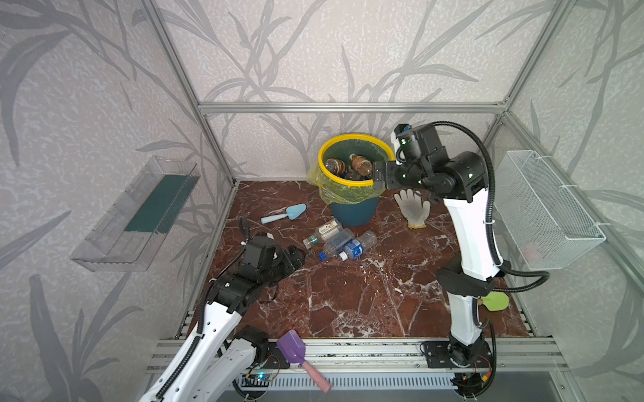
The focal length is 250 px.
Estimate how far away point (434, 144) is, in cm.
45.8
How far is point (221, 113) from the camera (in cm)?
100.9
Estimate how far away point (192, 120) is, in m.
0.965
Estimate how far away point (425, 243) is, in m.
1.010
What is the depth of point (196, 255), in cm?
99.1
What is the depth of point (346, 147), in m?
0.996
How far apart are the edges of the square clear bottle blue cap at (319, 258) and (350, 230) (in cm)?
16.5
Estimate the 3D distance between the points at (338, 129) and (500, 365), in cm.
99.6
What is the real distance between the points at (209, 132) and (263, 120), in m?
0.232
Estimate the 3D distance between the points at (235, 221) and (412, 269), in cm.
77.1
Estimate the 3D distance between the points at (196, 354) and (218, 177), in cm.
90.1
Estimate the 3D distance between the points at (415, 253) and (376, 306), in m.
0.271
